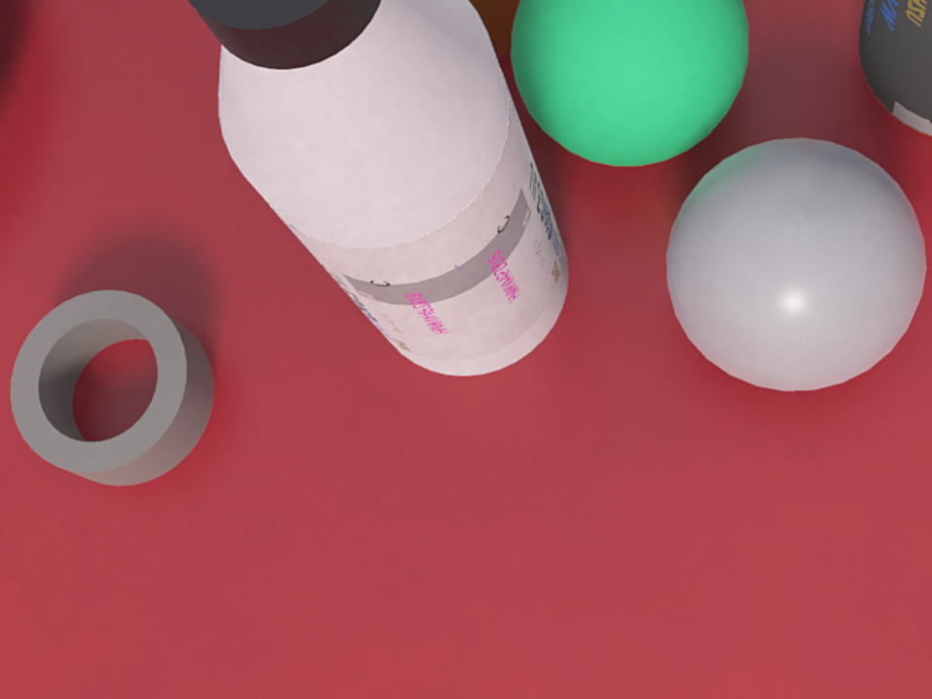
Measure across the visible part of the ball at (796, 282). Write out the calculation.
True span ≈ 5.4 cm
Edge pixels: (791, 139), (801, 389)
Apparent span = √((801 - 791)² + (389 - 139)²) = 250 px
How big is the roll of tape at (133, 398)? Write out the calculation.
True span ≈ 5.1 cm
Edge pixels: (23, 343), (202, 433)
Apparent span = √((202 - 23)² + (433 - 343)²) = 200 px
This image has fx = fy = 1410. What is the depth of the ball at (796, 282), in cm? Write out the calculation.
Depth = focal length · true span / apparent span = 1410 · 5.4 / 250 = 30.5 cm
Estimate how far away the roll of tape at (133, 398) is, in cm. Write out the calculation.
Depth = focal length · true span / apparent span = 1410 · 5.1 / 200 = 36.0 cm
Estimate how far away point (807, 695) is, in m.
0.320
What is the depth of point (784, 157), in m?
0.301
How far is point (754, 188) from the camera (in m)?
0.297
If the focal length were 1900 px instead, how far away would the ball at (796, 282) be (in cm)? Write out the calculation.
Depth = focal length · true span / apparent span = 1900 · 5.4 / 250 = 41.0 cm
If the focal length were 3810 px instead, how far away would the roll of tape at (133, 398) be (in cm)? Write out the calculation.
Depth = focal length · true span / apparent span = 3810 · 5.1 / 200 = 97.2 cm
